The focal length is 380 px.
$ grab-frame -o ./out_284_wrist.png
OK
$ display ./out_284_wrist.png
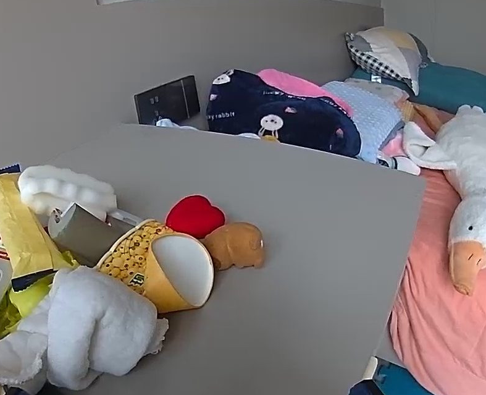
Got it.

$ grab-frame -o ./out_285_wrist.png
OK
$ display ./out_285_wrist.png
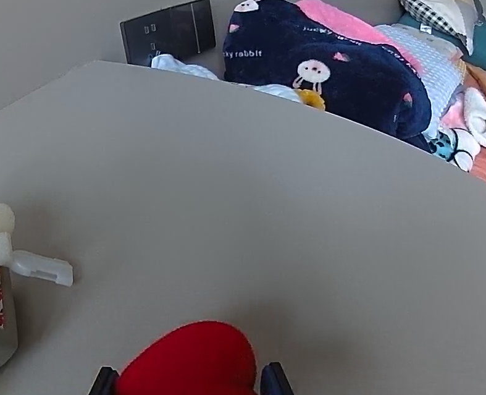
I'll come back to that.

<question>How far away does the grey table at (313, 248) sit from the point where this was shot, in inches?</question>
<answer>Approx. 7.4 inches.</answer>
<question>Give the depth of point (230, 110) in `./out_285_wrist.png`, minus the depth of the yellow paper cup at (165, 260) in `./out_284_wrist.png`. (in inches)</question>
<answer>2.3 inches.</answer>
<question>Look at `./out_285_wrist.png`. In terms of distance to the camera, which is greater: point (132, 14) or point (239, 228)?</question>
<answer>Point (132, 14).</answer>
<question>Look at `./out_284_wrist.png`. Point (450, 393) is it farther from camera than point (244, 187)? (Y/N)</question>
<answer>Y.</answer>
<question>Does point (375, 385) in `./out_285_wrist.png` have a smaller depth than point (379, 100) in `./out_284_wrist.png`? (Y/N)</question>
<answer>Y.</answer>
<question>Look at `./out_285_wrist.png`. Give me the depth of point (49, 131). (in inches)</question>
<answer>Approx. 11.6 inches.</answer>
